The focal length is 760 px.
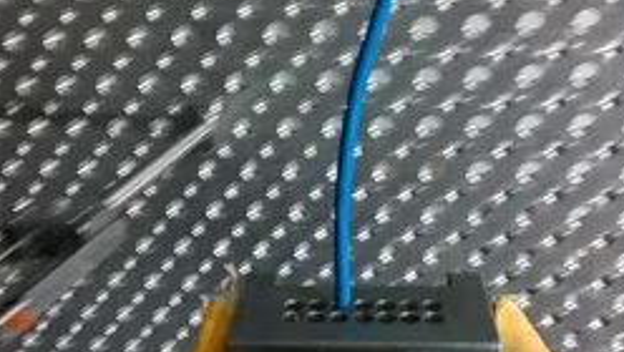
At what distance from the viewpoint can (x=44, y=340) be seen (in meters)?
0.411

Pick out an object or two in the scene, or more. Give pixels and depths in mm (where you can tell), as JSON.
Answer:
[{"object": "dark connector", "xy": [368, 325], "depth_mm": 115}, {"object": "blue cable", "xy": [351, 139]}]

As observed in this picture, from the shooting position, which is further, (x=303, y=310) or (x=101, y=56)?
(x=101, y=56)

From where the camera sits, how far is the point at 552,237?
0.317 meters

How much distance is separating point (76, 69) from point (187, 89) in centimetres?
5.1

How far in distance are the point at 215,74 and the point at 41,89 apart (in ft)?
0.276

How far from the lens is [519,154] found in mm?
305

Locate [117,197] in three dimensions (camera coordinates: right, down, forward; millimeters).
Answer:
(-66, 7, 260)

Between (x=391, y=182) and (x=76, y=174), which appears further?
(x=76, y=174)

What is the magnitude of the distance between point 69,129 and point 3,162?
0.137 ft

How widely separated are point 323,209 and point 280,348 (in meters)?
0.226

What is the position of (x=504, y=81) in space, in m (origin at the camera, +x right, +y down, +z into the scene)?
(0.075, -0.037, 0.295)

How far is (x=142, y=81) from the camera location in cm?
33.7

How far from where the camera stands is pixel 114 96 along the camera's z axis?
1.124 ft

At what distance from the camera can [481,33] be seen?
291 millimetres

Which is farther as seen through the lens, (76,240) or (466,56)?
(466,56)

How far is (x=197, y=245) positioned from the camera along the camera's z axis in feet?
1.187

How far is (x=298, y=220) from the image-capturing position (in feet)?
1.125
